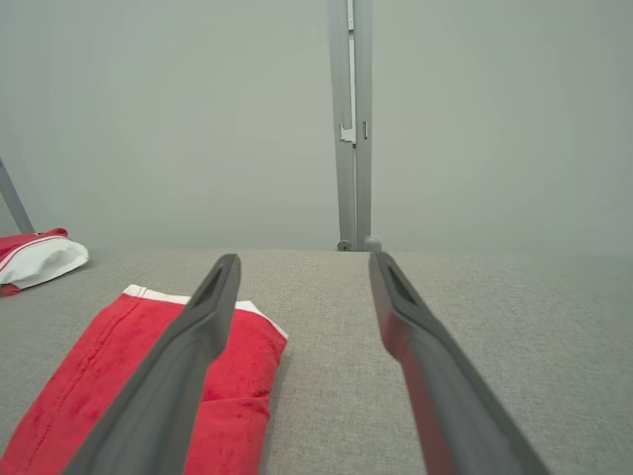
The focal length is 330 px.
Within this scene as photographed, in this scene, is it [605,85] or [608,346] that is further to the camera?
[605,85]

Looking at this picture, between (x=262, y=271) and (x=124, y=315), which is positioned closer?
(x=124, y=315)

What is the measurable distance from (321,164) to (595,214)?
1.590 ft

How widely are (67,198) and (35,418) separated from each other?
78.3cm

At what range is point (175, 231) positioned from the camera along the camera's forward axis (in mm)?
748

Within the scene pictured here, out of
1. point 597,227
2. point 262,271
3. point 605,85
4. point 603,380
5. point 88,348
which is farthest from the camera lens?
point 597,227

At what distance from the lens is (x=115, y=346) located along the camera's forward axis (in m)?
0.213

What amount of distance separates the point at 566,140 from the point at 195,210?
707 mm

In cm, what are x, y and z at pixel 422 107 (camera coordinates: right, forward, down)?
(18.0, 56.7, -22.3)

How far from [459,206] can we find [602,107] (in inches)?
10.05

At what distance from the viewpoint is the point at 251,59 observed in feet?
1.901

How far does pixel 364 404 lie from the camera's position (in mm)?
233

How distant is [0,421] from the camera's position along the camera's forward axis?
226 mm

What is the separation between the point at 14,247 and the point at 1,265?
0.032 m

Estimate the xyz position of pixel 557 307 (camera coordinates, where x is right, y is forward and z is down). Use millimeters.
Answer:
(228, 320, 66)

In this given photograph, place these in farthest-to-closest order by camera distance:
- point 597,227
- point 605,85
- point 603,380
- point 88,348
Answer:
point 597,227 > point 605,85 > point 603,380 > point 88,348

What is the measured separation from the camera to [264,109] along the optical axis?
0.608 m

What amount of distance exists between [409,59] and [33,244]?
640 mm

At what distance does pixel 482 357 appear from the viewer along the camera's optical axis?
0.876ft

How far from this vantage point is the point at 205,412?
7.22 inches

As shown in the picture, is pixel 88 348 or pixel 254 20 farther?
pixel 254 20

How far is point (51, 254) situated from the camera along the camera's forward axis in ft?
1.340

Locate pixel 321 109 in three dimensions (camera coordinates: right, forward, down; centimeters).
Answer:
(0.8, 59.2, -23.2)
